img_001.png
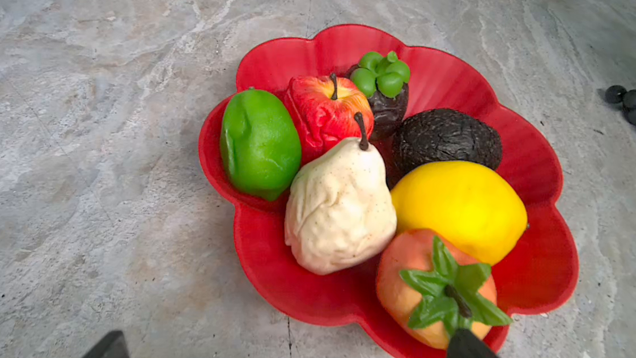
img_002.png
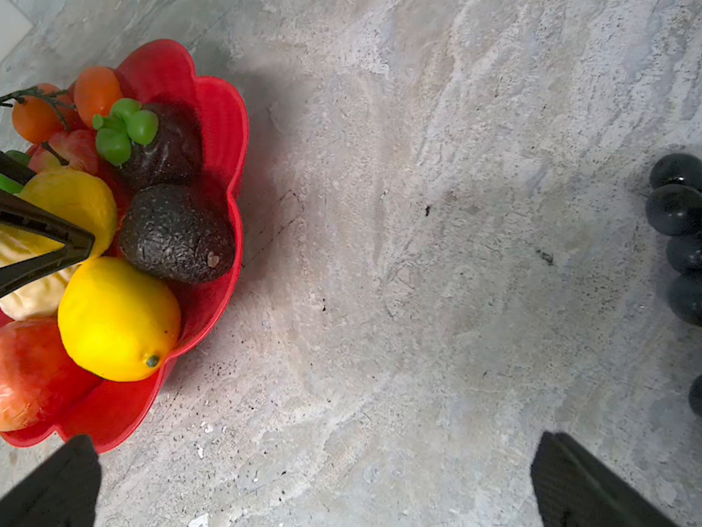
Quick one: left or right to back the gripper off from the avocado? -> right
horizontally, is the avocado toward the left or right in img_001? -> right
